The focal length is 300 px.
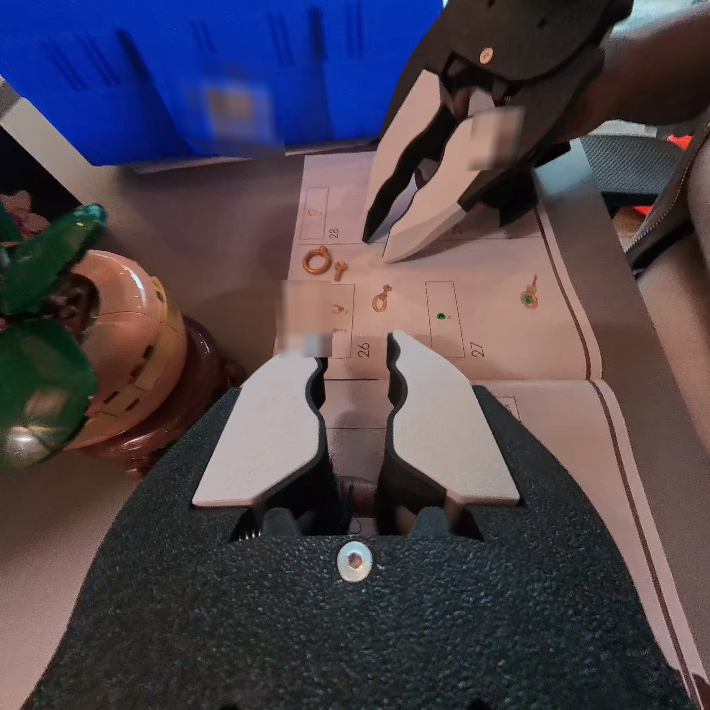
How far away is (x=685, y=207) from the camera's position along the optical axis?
182mm

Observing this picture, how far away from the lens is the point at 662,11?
1553 millimetres

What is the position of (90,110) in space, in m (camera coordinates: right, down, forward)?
(-0.189, -0.175, 0.213)

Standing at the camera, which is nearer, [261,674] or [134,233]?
[261,674]

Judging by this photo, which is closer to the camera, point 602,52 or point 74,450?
point 602,52

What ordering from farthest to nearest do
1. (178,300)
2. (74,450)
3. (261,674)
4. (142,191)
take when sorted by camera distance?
1. (142,191)
2. (178,300)
3. (74,450)
4. (261,674)

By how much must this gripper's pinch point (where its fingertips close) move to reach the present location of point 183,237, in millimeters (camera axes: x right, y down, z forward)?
(-129, -79, 80)

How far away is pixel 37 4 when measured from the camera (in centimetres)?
16.6

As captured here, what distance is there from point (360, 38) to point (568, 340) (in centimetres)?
22.4

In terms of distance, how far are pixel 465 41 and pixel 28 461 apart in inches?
9.31

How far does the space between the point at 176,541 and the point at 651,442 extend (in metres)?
0.192

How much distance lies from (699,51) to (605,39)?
0.296ft

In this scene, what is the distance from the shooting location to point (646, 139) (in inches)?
12.17

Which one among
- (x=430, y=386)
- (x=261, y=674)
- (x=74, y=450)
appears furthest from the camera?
(x=74, y=450)

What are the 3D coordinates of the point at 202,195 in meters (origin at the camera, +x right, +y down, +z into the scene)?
(-0.124, -0.131, 0.243)

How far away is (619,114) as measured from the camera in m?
0.185

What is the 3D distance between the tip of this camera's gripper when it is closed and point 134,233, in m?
0.209

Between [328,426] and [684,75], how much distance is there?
280 millimetres

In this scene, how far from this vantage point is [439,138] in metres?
0.170

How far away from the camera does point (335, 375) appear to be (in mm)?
167

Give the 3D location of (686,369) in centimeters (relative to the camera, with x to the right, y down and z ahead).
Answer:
(17.5, 0.8, 15.7)

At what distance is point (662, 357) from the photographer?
0.157m

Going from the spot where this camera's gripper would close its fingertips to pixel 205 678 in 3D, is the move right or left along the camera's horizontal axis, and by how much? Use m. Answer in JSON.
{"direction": "left", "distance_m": 0.020}

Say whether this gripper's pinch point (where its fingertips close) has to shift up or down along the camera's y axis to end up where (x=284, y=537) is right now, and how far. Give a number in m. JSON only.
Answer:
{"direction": "down", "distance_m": 0.043}

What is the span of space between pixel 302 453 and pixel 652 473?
0.162 metres

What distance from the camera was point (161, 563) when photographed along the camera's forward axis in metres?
0.053
